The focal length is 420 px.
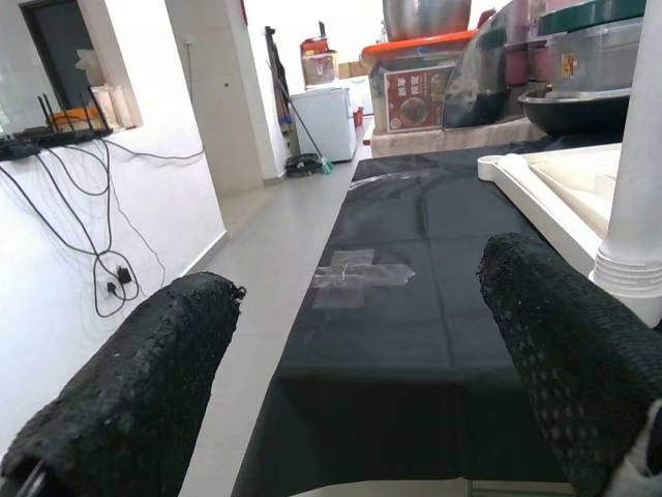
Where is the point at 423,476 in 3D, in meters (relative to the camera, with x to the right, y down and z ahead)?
(0.068, 0.179, 0.328)

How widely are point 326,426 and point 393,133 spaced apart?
116.8 cm

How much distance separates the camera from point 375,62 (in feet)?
4.284

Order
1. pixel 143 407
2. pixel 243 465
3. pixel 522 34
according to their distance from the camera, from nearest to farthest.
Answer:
pixel 143 407 < pixel 243 465 < pixel 522 34

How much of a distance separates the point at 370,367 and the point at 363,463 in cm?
7.4

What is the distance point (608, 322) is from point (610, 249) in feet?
1.059

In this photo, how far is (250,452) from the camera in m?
0.344

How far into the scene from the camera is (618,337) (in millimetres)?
61

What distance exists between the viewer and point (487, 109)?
50.88 inches

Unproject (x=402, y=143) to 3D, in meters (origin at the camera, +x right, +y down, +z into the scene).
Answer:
(0.212, -0.333, 1.335)

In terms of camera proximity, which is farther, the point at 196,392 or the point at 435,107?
the point at 435,107

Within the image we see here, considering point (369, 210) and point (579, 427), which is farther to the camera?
point (369, 210)

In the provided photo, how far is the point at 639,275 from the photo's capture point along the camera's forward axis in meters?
0.308

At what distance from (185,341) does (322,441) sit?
293 mm

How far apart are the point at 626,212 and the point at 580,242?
0.414 feet

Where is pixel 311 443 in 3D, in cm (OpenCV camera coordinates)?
(-2.0, 15.6, 33.5)

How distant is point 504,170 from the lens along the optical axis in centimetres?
69.9

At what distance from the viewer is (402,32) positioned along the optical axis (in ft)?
4.366

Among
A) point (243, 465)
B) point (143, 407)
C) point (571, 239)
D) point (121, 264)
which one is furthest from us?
point (121, 264)

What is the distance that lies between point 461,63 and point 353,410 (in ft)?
3.988

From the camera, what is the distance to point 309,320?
1.407 ft

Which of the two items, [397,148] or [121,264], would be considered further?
[121,264]

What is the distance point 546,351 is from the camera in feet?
0.242
